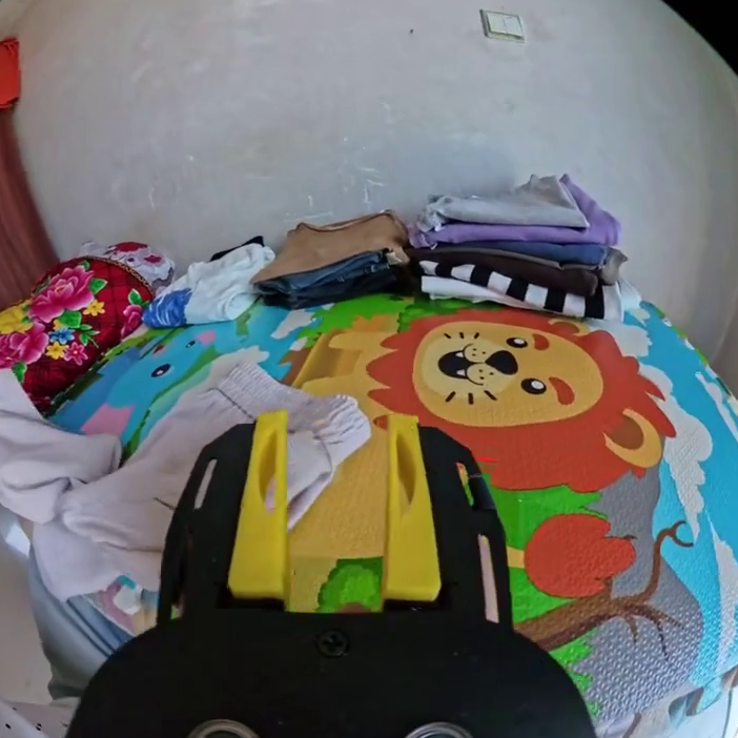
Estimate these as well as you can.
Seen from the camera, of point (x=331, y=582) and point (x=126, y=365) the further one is point (x=126, y=365).
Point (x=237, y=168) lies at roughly 68 cm from the camera.
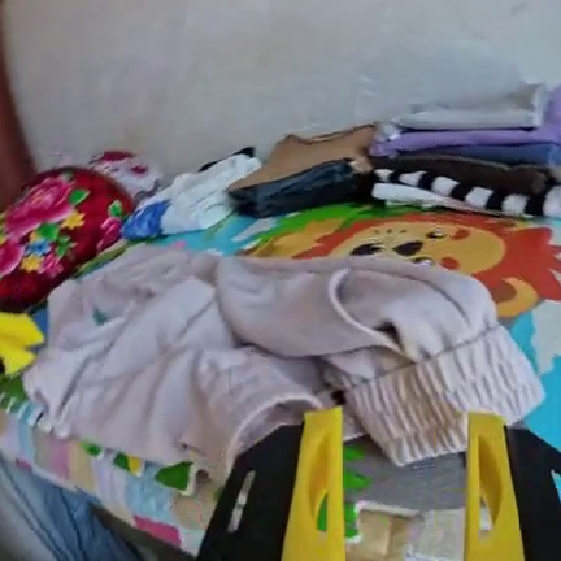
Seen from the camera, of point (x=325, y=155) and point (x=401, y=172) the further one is point (x=325, y=155).
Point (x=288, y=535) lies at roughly 6 cm from the camera.
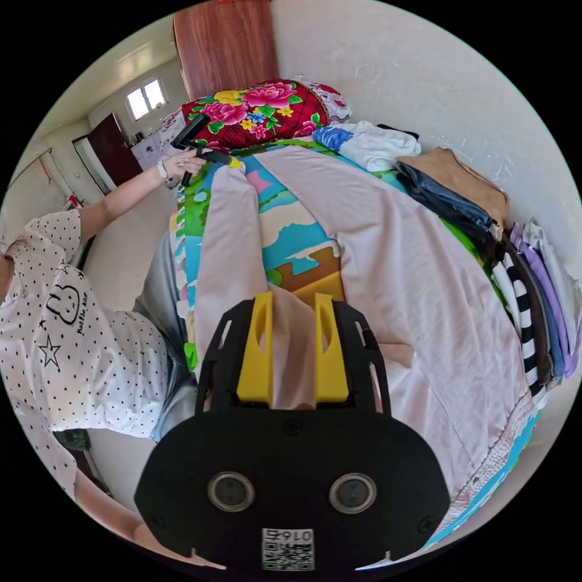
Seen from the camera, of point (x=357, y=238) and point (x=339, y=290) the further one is point (x=357, y=238).
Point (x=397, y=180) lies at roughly 34 cm from the camera.
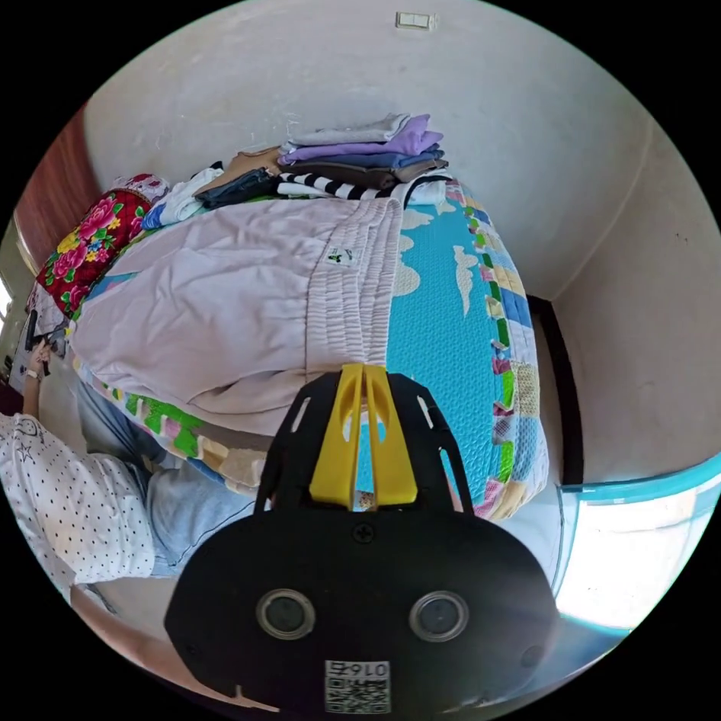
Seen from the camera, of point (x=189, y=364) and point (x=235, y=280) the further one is point (x=235, y=280).
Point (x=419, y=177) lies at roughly 33 cm from the camera.
